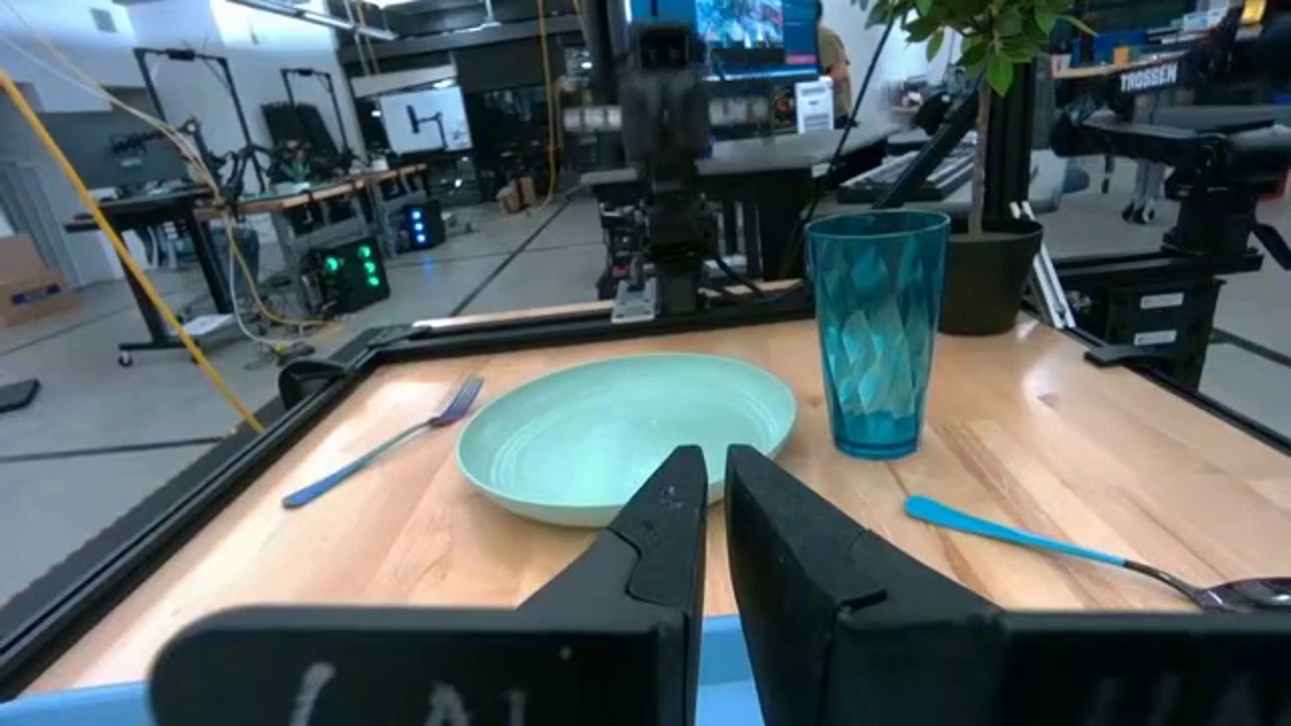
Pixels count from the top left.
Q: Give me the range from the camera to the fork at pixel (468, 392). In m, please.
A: about 0.638 m
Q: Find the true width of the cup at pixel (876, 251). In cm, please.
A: about 7.0 cm
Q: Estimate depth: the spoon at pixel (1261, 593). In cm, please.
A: about 28.5 cm
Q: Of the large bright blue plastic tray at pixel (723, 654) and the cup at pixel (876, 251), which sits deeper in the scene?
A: the cup
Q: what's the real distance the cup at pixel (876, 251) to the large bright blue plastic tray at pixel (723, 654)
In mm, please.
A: about 239 mm
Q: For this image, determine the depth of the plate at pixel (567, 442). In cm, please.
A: about 51.4 cm
